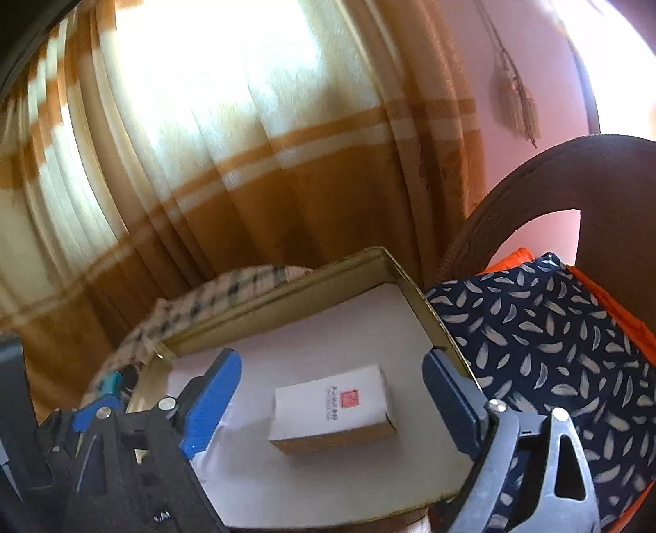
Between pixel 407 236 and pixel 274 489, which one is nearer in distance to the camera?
pixel 274 489

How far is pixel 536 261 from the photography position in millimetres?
291

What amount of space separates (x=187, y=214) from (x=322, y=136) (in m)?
0.365

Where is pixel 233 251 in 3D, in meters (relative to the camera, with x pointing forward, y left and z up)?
(0.608, 0.250, 0.079)

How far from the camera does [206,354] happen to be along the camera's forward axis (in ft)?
0.852

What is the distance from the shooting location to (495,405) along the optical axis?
6.6cm

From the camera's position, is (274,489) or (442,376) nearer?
(442,376)

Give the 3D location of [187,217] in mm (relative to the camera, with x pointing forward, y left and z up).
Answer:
(530, 352, 160)

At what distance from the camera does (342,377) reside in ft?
0.492

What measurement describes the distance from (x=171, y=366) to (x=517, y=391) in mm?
386

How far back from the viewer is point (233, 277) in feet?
1.352

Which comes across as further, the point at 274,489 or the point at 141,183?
the point at 141,183

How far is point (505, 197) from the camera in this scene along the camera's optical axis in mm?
313

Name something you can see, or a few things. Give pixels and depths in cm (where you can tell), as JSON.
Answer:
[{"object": "tray", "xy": [410, 295]}, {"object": "white carton", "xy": [332, 410], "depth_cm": 13.3}, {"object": "dark leaf-patterned cushion", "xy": [554, 349]}]

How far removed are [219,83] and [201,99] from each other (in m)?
0.051

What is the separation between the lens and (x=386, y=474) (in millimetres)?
111

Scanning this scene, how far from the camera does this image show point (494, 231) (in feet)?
1.098

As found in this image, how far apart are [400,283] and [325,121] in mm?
390
